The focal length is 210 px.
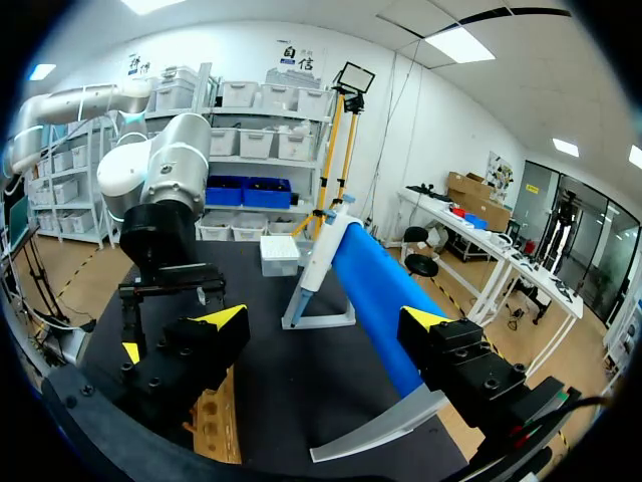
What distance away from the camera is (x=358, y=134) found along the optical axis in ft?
7.399

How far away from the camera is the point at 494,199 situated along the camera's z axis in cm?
335.7

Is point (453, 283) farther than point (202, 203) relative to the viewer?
Yes

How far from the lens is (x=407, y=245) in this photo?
7.374ft

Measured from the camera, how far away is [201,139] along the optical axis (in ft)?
0.865

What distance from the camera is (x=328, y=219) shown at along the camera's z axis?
10.70 inches

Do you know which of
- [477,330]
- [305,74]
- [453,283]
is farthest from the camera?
[453,283]

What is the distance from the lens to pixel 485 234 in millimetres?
1468

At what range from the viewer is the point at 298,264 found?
58.9 centimetres

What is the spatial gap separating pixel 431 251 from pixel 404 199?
67.5 centimetres

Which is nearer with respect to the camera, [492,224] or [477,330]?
[477,330]

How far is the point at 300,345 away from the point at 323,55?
8.557ft

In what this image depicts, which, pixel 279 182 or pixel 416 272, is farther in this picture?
pixel 279 182

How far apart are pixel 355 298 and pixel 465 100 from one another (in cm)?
383.3

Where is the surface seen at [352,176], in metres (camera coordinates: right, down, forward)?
(0.326, -0.693, 2.460)

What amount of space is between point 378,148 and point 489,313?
7.559 feet

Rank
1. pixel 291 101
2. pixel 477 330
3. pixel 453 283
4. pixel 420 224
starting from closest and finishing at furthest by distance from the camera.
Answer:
pixel 477 330 → pixel 291 101 → pixel 453 283 → pixel 420 224

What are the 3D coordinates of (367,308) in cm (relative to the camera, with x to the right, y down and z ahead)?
(4.1, 7.3, 19.6)

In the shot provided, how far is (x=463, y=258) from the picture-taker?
2645mm

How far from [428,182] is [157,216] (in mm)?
3233

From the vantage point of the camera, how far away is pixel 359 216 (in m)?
2.719

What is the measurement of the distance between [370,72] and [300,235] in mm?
1650

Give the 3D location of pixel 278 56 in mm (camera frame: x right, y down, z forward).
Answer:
(-506, -1908, 1644)
